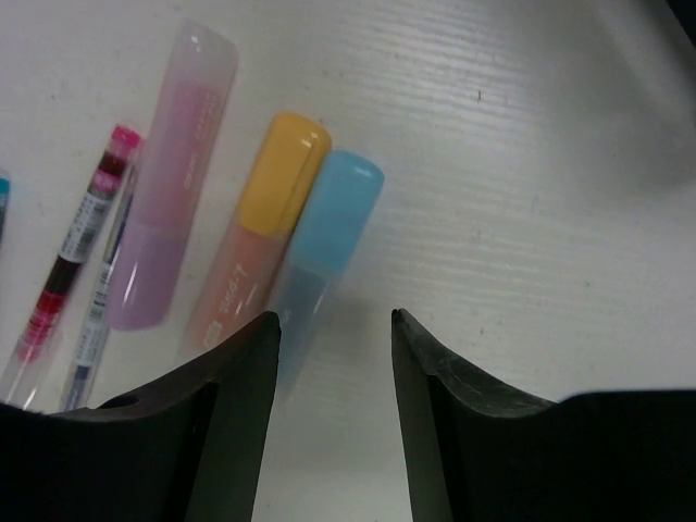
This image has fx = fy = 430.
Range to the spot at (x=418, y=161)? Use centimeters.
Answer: 16.5 cm
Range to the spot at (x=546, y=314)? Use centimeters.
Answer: 17.5 cm
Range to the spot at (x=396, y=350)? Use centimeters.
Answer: 13.6 cm
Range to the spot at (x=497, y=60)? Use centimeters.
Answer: 15.6 cm
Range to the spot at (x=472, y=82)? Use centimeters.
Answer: 15.8 cm
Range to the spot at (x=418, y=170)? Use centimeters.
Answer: 16.6 cm
